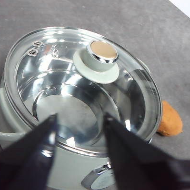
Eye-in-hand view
Robot, how far forward along the gripper's pointing direction is the lid near (68, 76) from your fingertips?

0.281 meters

Where is the lid near (68, 76) left-right relative to the gripper fingers, and how far?

0.024 meters to the left

